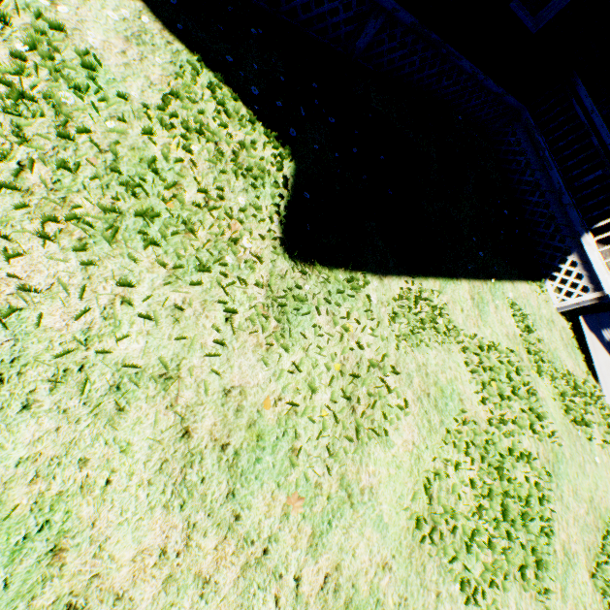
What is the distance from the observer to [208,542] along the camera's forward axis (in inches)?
78.6

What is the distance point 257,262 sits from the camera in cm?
286

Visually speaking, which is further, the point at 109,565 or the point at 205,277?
the point at 205,277

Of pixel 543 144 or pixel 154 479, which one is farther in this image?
pixel 543 144

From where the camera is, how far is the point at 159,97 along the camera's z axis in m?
2.92

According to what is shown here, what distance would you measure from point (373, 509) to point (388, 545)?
311 millimetres

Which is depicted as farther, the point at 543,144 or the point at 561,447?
the point at 543,144

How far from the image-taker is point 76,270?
208cm

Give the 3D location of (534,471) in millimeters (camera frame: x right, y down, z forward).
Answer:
(3083, 2241, 4162)

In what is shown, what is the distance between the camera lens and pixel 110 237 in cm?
218

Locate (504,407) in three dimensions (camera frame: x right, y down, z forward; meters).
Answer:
(2.63, 1.36, 4.09)

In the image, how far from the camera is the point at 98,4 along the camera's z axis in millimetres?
2864

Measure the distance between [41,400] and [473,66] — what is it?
27.9 feet

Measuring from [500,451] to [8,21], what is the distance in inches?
250

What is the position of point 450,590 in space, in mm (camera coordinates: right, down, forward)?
(1344, 2640, 2867)

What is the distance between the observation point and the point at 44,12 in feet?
8.27

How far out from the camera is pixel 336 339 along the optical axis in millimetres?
3112

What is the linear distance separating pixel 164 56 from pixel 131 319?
9.17ft

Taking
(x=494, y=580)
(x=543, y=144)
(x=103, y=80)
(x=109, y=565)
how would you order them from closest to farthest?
(x=109, y=565)
(x=103, y=80)
(x=494, y=580)
(x=543, y=144)

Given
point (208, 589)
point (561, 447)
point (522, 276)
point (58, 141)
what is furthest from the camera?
point (522, 276)

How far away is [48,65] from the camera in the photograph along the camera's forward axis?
2356 mm

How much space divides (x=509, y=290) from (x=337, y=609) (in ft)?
20.0

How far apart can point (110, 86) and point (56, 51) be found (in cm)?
39
